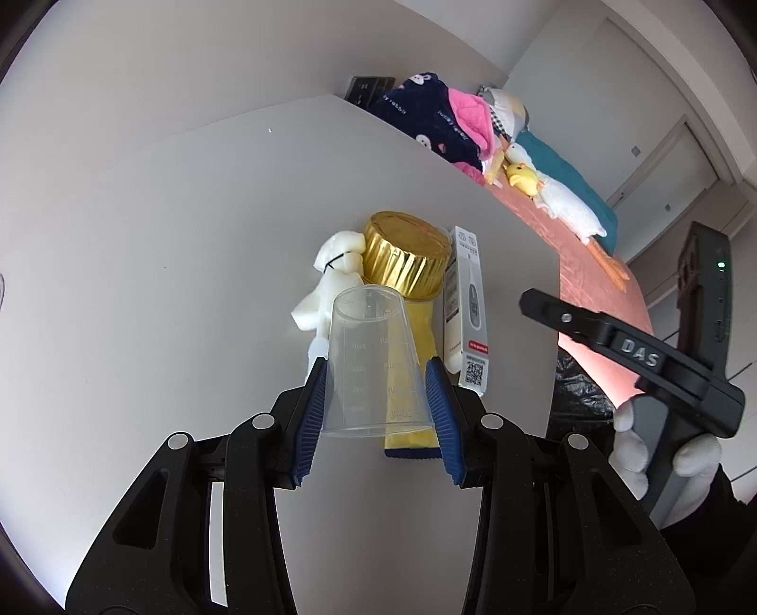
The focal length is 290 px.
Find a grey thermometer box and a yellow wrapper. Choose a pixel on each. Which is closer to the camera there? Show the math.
Grey thermometer box: at (465, 307), depth: about 22.0 cm
Yellow wrapper: at (420, 331), depth: about 20.0 cm
Compare the depths: 20.0 < 22.0
Closer: yellow wrapper
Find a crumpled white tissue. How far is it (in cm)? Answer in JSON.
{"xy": [330, 278], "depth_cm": 18.2}
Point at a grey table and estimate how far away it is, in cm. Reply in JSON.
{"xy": [141, 284], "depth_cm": 14.9}
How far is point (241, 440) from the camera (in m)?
0.066
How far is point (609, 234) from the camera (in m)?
1.437
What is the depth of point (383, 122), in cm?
42.5
